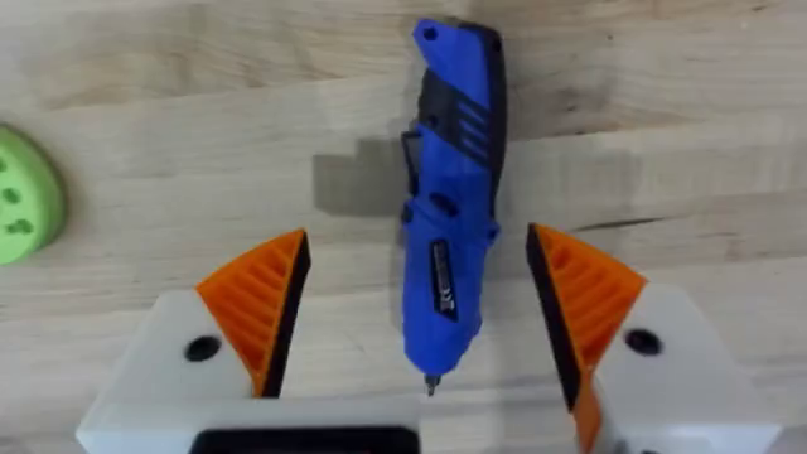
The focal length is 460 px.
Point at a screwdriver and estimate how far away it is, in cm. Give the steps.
Location: (450, 216)
Opposite edges: (404, 206), (495, 210)
Span in the image = √((495 − 404)² + (210 − 206)²) = 91 px
Actual span ≈ 5.0 cm
Depth = focal length × actual span ÷ span in the image = 460 × 5.0 ÷ 91 = 25.3 cm
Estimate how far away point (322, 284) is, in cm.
30.8
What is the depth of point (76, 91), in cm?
26.8
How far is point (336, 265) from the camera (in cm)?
30.3
